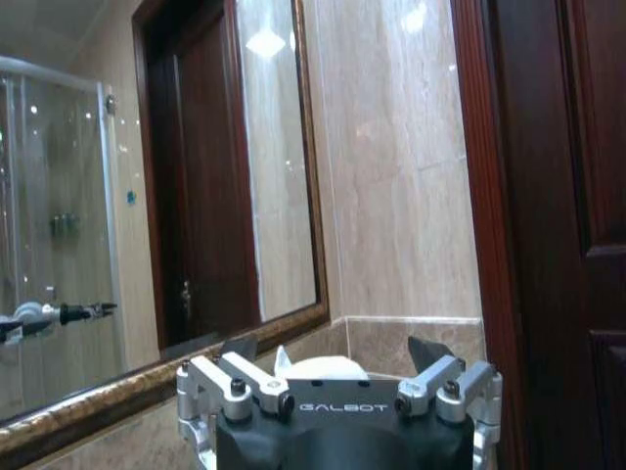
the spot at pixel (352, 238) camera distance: 36.7 inches
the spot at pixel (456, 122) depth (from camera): 30.0 inches
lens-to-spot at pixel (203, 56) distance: 56.7 inches
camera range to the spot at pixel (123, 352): 70.8 inches
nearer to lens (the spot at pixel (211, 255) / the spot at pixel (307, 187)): the spot at pixel (307, 187)
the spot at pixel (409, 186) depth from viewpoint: 32.6 inches
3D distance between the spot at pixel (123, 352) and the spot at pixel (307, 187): 60.7 inches
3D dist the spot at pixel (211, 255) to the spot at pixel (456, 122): 42.4 inches
